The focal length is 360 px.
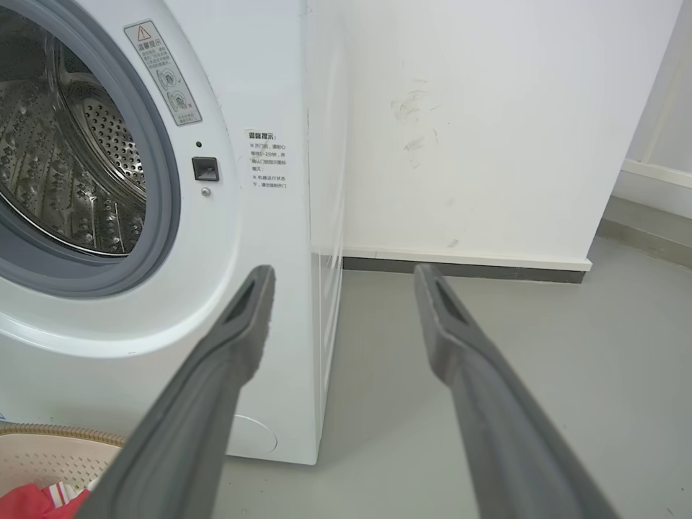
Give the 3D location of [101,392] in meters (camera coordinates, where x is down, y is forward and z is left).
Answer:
(0.192, 0.500, 0.353)

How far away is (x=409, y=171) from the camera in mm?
919

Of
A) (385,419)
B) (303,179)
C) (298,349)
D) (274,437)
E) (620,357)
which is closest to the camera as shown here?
(303,179)

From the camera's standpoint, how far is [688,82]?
45.28 inches

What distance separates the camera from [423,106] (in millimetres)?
839

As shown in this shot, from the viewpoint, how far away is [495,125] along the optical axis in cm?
84.1

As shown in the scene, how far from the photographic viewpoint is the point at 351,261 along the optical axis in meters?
1.071

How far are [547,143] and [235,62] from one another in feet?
2.699

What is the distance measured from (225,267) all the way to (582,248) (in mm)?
973

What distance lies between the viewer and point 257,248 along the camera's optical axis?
1.145ft

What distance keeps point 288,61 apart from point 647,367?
0.939 m

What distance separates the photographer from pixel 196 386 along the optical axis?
0.073 m

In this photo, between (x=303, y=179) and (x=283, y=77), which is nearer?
(x=283, y=77)

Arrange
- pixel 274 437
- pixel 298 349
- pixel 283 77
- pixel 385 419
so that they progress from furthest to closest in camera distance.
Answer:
1. pixel 385 419
2. pixel 274 437
3. pixel 298 349
4. pixel 283 77

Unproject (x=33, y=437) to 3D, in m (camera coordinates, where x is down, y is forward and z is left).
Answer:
(0.239, 0.454, 0.420)

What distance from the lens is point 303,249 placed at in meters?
0.346

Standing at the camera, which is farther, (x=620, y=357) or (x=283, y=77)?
(x=620, y=357)

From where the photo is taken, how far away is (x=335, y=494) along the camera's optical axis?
1.787ft

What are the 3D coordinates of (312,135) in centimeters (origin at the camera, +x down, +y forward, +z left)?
(-10.9, 31.0, 3.0)

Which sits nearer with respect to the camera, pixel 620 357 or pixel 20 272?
pixel 20 272

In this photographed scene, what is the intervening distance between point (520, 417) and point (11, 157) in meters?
0.802

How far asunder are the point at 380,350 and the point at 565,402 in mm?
374

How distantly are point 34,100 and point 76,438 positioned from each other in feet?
1.902
